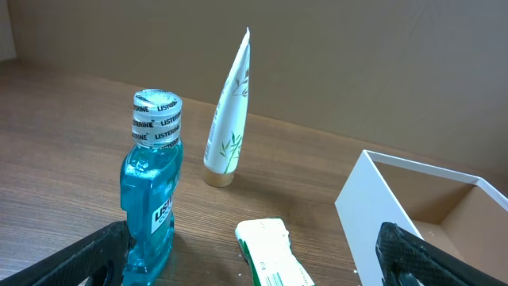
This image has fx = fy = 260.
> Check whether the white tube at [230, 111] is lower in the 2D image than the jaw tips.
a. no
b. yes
a. no
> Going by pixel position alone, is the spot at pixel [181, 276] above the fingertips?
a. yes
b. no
b. no
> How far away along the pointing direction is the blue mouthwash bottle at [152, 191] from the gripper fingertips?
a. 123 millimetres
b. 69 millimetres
b. 69 millimetres
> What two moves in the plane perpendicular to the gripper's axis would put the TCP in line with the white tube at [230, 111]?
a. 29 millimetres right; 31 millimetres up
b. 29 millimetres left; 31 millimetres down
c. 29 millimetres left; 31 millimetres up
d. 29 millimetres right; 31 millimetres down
b. 29 millimetres left; 31 millimetres down
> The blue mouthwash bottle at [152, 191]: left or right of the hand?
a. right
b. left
b. left
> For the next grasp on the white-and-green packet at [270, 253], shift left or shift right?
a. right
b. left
a. right
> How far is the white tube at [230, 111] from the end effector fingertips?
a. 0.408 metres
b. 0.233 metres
b. 0.233 metres
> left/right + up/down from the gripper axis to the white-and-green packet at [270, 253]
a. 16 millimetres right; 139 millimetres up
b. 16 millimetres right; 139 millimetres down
b. 16 millimetres right; 139 millimetres down
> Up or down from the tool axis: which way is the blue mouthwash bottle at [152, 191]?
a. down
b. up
a. down
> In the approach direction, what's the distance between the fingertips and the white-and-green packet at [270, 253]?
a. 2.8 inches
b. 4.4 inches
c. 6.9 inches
b. 4.4 inches
